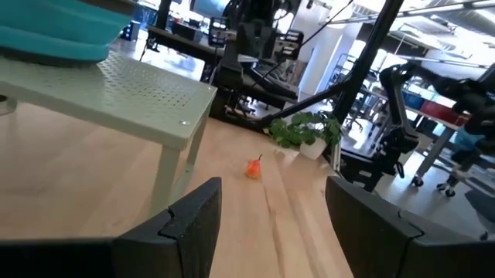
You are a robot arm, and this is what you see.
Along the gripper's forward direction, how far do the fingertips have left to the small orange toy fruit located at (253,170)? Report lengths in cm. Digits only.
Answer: 35.1
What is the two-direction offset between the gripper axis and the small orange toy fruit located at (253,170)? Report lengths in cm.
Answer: 0.4 to the left and 16.8 down
